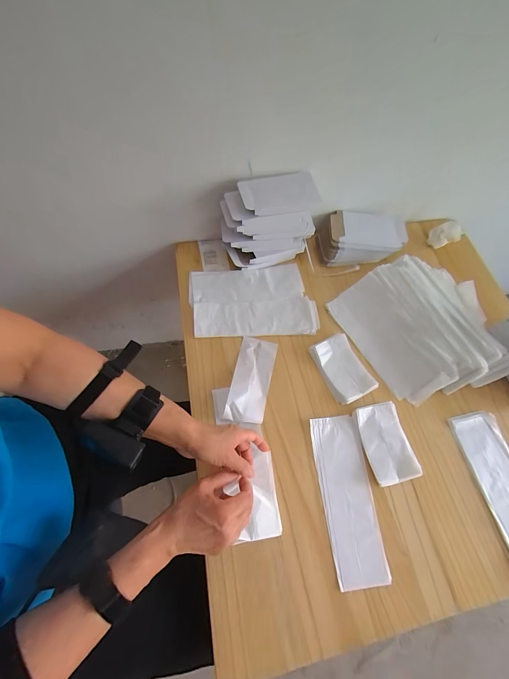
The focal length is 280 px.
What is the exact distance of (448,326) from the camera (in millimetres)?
540

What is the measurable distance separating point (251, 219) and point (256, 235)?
0.048 metres

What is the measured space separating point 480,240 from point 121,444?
3.743 feet

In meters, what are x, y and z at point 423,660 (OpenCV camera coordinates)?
(0.437, 0.827, 0.715)

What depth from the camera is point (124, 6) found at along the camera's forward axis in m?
0.225

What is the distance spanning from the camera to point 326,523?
0.449 metres

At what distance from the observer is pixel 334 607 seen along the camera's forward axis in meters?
0.397

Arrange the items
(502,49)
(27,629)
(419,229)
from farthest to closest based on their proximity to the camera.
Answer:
(419,229), (502,49), (27,629)

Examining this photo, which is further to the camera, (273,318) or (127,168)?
(273,318)

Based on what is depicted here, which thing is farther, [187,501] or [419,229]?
[419,229]

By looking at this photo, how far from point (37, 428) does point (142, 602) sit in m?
0.351

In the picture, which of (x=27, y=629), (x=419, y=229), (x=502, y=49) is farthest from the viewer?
(x=419, y=229)

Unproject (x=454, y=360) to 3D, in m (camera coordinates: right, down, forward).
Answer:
(0.374, 0.040, 0.517)

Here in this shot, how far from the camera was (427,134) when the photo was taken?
0.534 m

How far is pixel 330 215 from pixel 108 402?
1.982ft

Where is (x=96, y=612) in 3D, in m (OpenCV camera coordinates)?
(-0.149, 0.258, 0.271)

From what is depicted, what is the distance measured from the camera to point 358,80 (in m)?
0.378

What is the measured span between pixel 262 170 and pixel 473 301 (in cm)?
53.7

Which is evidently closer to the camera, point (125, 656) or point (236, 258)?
point (125, 656)

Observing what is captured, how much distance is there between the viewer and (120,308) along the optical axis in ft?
2.786

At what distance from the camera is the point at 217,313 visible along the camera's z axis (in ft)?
1.976

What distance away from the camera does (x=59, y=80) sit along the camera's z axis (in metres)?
0.353

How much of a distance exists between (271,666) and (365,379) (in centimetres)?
43.0
